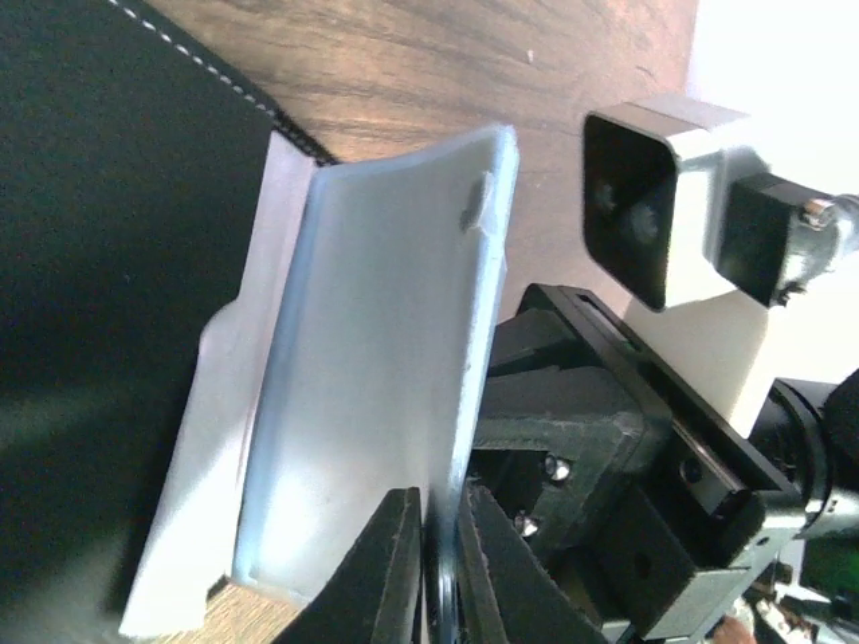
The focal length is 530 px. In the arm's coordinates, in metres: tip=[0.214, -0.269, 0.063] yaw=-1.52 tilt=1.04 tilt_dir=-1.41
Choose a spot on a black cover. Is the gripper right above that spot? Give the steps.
Black cover: at (136, 146)
Spot straight below the gripper: (332, 476)
Error right in the picture: about -0.011 m
Error up in the picture: about 0.065 m
Picture right, in the arm's axes = (cos(yaw), sin(yaw)) = (cos(-1.52), sin(-1.52)) = (0.051, -0.999)
Picture up, in the arm's axes = (-sin(yaw), cos(yaw)) = (0.999, 0.051)
Move = error right * picture right + error up * picture up = -0.011 * (0.051, -0.999) + 0.065 * (0.999, 0.051) = (0.064, 0.014) m
New position = tip + move = (0.214, -0.269) + (0.064, 0.014) = (0.278, -0.255) m
Distance to move = sqrt(0.064^2 + 0.014^2) = 0.066 m
Lined up (within 0.02 m)? 0.066 >= 0.02, so no
